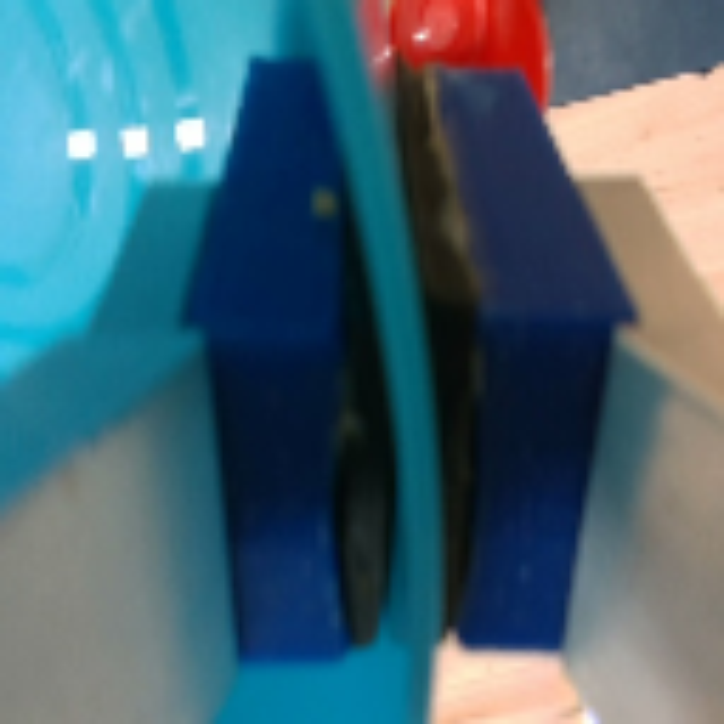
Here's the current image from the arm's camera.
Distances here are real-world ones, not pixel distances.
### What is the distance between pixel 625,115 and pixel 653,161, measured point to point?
2.5 cm or so.

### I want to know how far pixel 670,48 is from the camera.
Maybe 35.2 cm.

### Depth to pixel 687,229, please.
Pixel 687,229 sits about 37.9 cm away.

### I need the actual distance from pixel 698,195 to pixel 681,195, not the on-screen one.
Close to 0.9 cm.

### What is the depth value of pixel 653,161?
Its depth is about 36.8 cm.

